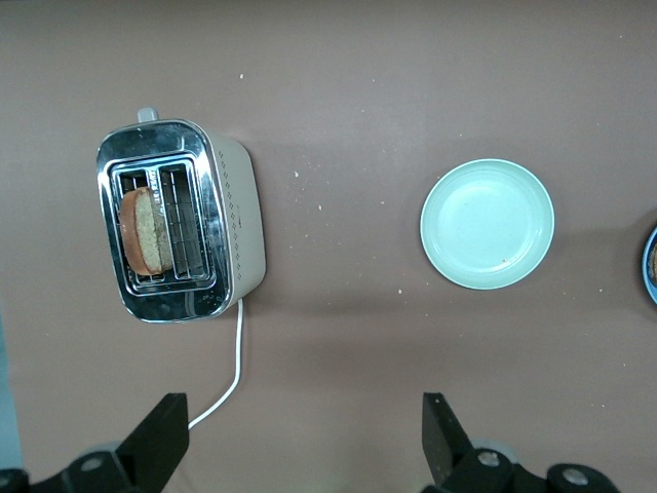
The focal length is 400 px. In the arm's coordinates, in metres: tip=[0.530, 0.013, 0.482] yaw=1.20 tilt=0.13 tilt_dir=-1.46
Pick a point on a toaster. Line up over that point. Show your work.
Toaster: pixel (181, 221)
Where the gripper would land: (360, 244)
Offset right in the picture ≈ -0.217 m
Offset up in the picture ≈ 0.053 m
Picture right, in the arm's axes = (cos(yaw), sin(yaw)) = (cos(1.20), sin(1.20)) = (0.362, 0.932)
Picture up, in the arm's axes = (-sin(yaw), cos(yaw)) = (-0.932, 0.362)
Move = offset right × picture right + offset up × picture up = -0.217 × (0.362, 0.932) + 0.053 × (-0.932, 0.362) = (-0.128, -0.183) m
Target = tip + move = (0.530, 0.013) + (-0.128, -0.183) = (0.402, -0.170) m
Length of the move = √((-0.128)² + (-0.183)²) = 0.223 m
Lined up to begin with (within 0.02 m)? 0.223 ≥ 0.02, so no
